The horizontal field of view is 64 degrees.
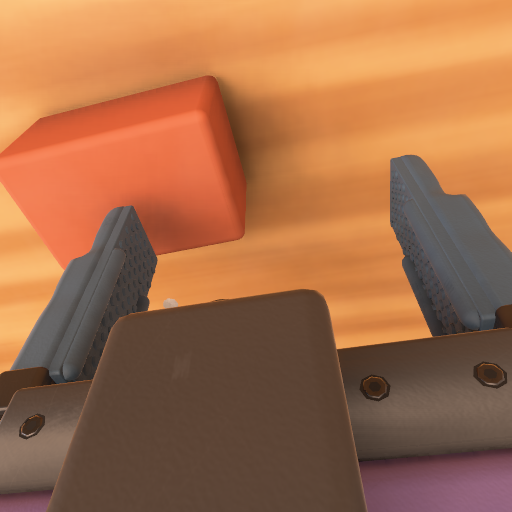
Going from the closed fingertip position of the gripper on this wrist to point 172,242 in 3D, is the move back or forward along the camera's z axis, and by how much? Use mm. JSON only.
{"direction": "forward", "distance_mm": 24}

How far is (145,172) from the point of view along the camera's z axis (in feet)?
0.53

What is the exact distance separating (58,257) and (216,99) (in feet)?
0.33

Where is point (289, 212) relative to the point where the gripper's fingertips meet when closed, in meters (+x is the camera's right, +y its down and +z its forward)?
(0.016, -0.008, 0.073)

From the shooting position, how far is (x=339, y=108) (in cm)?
19.4

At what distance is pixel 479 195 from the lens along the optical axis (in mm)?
224

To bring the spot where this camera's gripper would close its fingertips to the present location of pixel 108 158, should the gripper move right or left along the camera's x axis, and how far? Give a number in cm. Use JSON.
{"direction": "left", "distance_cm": 5.9}

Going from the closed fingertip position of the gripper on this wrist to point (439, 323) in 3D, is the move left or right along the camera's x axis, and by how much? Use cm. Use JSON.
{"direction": "right", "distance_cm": 4.8}

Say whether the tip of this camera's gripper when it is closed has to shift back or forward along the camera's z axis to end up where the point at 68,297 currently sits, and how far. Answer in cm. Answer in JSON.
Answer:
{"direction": "back", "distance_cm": 4.0}

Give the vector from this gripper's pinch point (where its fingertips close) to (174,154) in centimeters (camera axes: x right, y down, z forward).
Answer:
(-3.4, -2.2, -0.2)

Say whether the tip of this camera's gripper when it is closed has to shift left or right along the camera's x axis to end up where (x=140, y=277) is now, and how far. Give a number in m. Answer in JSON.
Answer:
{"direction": "left", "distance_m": 0.045}

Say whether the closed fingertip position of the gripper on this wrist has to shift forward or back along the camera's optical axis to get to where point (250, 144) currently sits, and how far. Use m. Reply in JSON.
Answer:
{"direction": "forward", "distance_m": 0.048}

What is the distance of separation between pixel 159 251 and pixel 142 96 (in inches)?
2.69

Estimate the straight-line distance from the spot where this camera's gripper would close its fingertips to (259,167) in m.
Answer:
0.06

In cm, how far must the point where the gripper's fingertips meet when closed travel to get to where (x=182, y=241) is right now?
4.4

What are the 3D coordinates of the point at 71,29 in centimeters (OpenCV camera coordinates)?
(-7.8, -9.6, 17.3)

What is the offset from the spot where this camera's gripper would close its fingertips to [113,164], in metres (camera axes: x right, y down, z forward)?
(-0.058, -0.019, 0.000)

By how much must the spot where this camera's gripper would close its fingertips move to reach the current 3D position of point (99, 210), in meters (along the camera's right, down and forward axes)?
(-0.068, -0.003, 0.014)

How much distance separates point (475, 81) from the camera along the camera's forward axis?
186 millimetres

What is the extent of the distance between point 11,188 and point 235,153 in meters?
0.10
